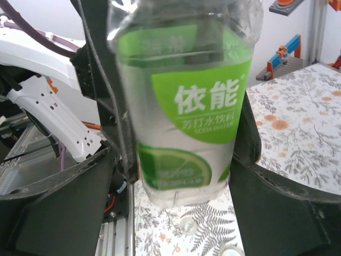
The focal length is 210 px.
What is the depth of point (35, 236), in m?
0.065
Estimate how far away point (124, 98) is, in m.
0.102
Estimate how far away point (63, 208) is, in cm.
8.1
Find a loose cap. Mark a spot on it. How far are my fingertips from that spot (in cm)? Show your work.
Where the fingertips would meet: at (168, 154), depth ≈ 14.9 cm
Loose cap: at (188, 226), depth ≈ 43.2 cm
Ahead = object depth - fingertip depth = 43.2 - 14.9 = 28.3 cm
Right of the fingertips ≈ 3.7 cm
Down from the fingertips ≈ 18.7 cm
Straight-line distance = sqrt(ahead^2 + right^2 + down^2) = sqrt(28.3^2 + 3.7^2 + 18.7^2) = 34.1 cm
